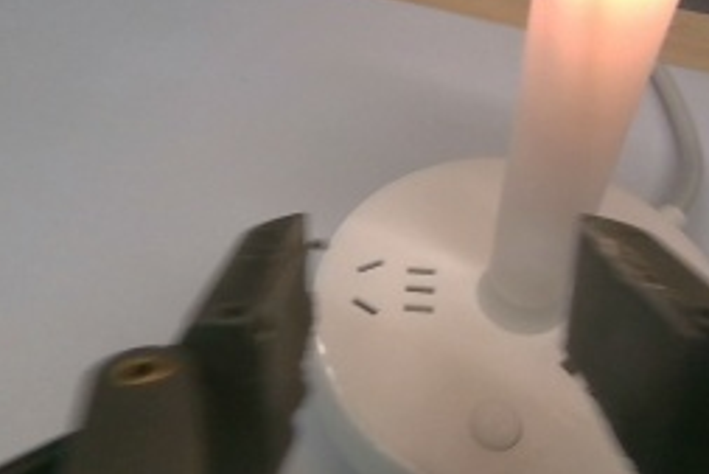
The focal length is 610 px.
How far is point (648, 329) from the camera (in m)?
0.076
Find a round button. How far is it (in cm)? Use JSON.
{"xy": [494, 422], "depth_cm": 14.4}
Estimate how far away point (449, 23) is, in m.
0.321
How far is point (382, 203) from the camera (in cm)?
19.1
